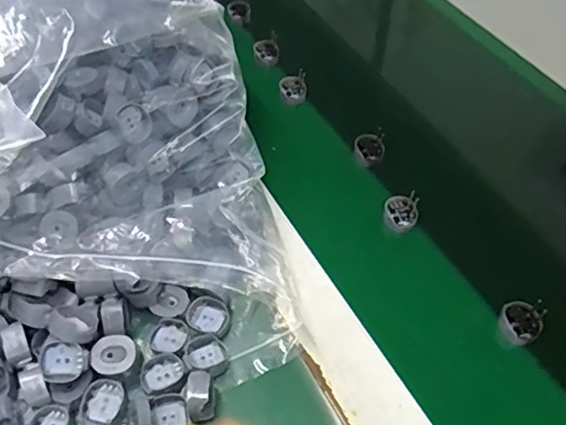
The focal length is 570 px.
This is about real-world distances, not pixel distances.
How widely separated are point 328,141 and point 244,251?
7.54 inches

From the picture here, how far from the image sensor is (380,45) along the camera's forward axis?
955 mm

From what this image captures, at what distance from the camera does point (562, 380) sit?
2.120 feet

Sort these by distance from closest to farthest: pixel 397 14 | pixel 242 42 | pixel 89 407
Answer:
pixel 89 407, pixel 242 42, pixel 397 14

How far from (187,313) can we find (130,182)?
0.100m

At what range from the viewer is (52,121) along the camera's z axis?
41.0 centimetres

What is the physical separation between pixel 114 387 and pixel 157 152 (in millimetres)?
164

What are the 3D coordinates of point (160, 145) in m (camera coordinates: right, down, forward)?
(-0.089, -0.049, 0.416)

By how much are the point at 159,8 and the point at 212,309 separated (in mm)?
220

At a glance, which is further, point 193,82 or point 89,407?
point 193,82

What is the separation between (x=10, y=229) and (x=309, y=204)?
0.818 ft

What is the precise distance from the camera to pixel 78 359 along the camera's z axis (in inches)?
14.17

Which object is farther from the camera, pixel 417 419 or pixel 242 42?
pixel 242 42

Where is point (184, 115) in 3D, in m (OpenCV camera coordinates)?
(-0.072, -0.072, 0.424)

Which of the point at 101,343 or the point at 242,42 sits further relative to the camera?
the point at 242,42

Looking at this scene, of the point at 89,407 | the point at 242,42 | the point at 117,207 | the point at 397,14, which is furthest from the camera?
the point at 397,14

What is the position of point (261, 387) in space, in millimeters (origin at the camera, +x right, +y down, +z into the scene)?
(-14, 114, 377)

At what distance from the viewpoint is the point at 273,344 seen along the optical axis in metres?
0.393

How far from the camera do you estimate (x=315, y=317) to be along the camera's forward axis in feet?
1.324

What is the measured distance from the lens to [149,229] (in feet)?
1.240

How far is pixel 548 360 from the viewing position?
2.146ft

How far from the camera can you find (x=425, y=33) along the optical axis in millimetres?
862

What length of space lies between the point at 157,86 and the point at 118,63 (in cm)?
4.1
